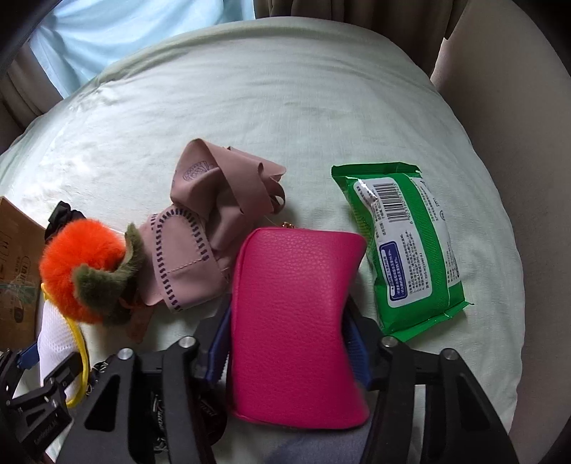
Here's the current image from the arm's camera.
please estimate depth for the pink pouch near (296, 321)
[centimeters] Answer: 8.3 centimetres
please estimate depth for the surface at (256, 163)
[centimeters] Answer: 10.7 centimetres
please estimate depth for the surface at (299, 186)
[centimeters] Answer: 15.4 centimetres
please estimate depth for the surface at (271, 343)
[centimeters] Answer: 8.1 centimetres
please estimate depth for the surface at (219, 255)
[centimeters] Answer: 11.7 centimetres
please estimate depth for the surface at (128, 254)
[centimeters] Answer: 10.6 centimetres
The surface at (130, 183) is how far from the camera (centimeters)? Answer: 16.7 centimetres
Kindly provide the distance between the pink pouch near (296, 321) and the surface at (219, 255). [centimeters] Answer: 5.9 centimetres
